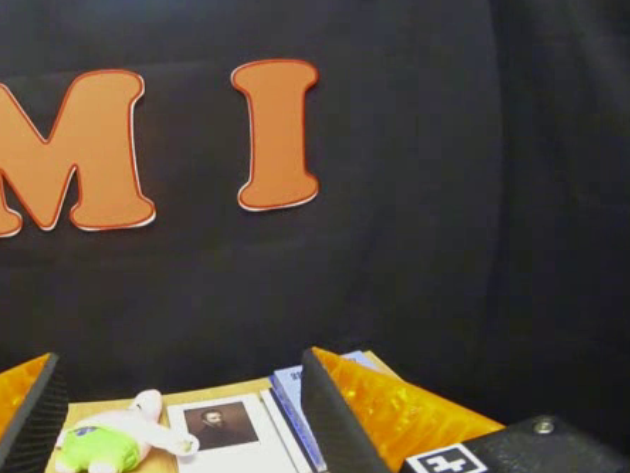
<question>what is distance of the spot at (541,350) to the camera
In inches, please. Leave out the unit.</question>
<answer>39.7</answer>
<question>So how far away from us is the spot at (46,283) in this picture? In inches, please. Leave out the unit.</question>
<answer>29.4</answer>
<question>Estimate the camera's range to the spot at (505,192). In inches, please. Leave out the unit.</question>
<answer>41.2</answer>
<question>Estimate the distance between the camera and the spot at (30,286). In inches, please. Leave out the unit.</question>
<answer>29.0</answer>
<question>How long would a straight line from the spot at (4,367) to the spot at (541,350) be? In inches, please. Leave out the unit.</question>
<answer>46.6</answer>
